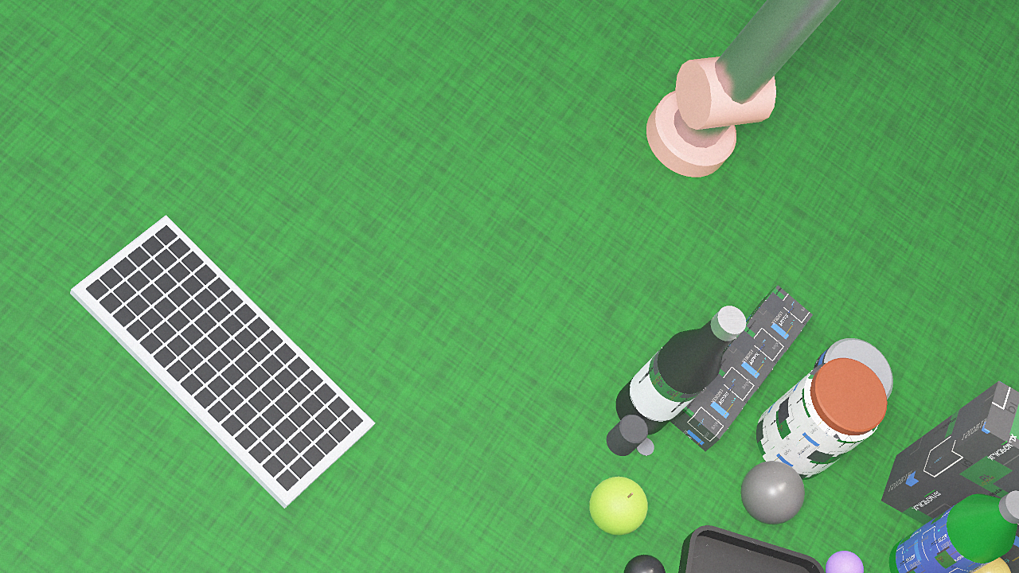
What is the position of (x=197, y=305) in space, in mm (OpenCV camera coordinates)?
(-312, 19, 1991)

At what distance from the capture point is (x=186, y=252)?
6.611ft

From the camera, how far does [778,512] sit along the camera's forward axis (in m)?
2.068

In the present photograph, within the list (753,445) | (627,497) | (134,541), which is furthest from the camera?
(753,445)

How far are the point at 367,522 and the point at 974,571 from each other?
63.1 centimetres

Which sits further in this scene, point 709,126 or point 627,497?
point 709,126

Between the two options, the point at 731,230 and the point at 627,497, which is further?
the point at 731,230

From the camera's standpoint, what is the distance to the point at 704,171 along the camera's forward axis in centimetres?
226.9

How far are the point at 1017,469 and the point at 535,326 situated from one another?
20.43 inches

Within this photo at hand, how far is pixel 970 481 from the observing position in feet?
6.815

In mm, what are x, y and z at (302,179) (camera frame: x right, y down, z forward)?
(-219, -113, 2113)

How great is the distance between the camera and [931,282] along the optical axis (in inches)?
91.68

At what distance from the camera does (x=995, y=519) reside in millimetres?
1995

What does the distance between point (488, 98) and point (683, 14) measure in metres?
0.295

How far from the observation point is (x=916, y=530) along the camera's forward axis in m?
2.119

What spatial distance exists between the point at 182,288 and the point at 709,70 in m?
0.616

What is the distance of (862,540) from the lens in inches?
84.50
